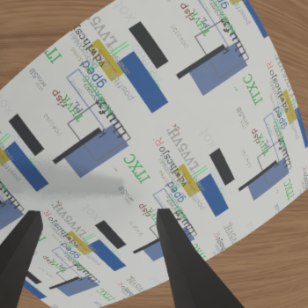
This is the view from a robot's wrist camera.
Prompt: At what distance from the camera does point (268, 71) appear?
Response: 5.7 inches from the camera.

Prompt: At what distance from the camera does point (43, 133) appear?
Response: 5.4 inches from the camera.

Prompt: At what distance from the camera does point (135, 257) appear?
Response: 7.1 inches from the camera.

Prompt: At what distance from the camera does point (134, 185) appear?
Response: 6.2 inches from the camera.

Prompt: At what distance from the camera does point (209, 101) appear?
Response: 5.8 inches from the camera.

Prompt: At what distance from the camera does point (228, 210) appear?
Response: 7.0 inches from the camera.

